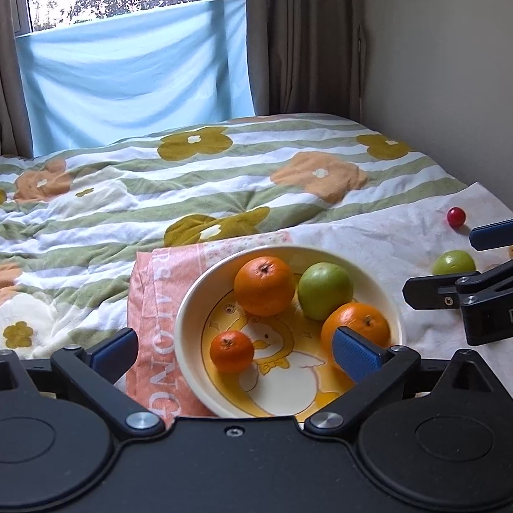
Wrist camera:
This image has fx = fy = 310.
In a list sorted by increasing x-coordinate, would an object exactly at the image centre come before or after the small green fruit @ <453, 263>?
before
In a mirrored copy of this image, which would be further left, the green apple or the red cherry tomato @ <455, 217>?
the red cherry tomato
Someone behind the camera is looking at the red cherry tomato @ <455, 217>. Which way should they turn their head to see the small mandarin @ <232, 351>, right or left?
left
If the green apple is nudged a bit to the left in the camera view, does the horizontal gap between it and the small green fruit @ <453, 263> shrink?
no
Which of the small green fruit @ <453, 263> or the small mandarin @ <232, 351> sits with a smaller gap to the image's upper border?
the small green fruit
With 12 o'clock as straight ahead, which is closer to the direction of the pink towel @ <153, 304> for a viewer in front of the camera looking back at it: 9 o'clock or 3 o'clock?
3 o'clock
